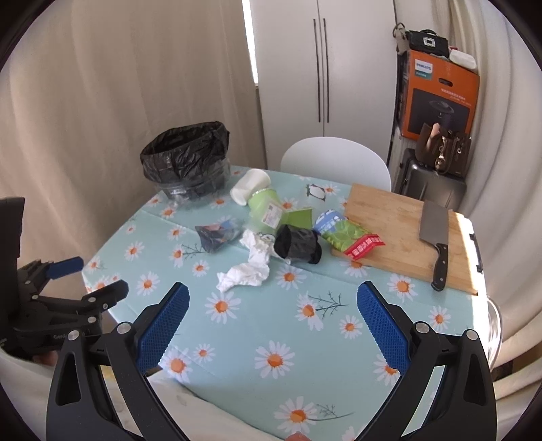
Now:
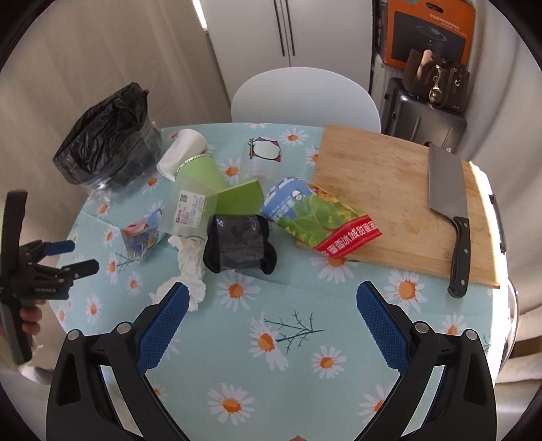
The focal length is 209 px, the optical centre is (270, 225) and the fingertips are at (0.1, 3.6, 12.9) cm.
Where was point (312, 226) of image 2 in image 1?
[344, 237]
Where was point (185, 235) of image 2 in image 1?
[264, 232]
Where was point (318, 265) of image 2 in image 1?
[344, 266]
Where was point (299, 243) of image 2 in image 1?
[334, 250]
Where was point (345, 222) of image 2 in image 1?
[364, 234]
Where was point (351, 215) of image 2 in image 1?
[368, 232]
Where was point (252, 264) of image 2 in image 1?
[307, 255]
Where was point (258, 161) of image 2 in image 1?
[311, 198]
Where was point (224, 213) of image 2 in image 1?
[291, 224]
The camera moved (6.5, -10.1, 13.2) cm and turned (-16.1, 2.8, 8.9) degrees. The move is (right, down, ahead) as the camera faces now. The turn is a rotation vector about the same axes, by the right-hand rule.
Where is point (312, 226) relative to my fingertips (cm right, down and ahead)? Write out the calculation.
In image 1: (344, 237)
Lens distortion: small
With the camera's turn undone = (344, 237) rotated by (16.1, -2.8, -8.9) degrees = (331, 167)
Shift in y = 167 - 226 = -59 px
Pixels from centre = 167 - 225 = -58 px
Depth = (focal length * move down - pixels from centre * move ahead) / shift = (209 * (-10.1) - (-58) * 13.2) / (-59) = (-2110.9 - (-765.6)) / (-59) = -1345.3 / (-59) = 22.8 cm
Right of the camera = (x - centre x) * depth / focal length = (312 - 270) * 22.8 / 209 = 4.6 cm
Down from the camera = (y - centre y) * depth / focal length = (226 - 225) * 22.8 / 209 = 0.1 cm
From the fingertips = (right, down, depth) - fingertips = (4.6, 0.1, 22.8) - (0.1, 3.6, 12.9) = (4.5, -3.5, 9.9) cm
Would closing now pinch that exact spot? no
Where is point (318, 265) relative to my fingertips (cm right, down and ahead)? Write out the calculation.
In image 1: (344, 266)
Lens distortion: small
With the camera's turn undone = (344, 266) rotated by (16.1, -2.8, -8.9) degrees = (333, 196)
Shift in y = 196 - 265 = -69 px
Pixels from centre = 196 - 225 = -29 px
Depth = (focal length * move down - pixels from centre * move ahead) / shift = (209 * (-10.1) - (-29) * 13.2) / (-69) = (-2110.9 - (-382.8)) / (-69) = -1728.1 / (-69) = 25.0 cm
Right of the camera: about 5.9 cm
Down from the camera: about 4.9 cm
From the fingertips = (right, down, depth) - fingertips = (5.9, 4.9, 25.0) - (0.1, 3.6, 12.9) = (5.8, 1.3, 12.1) cm
Would closing now pinch that exact spot? no
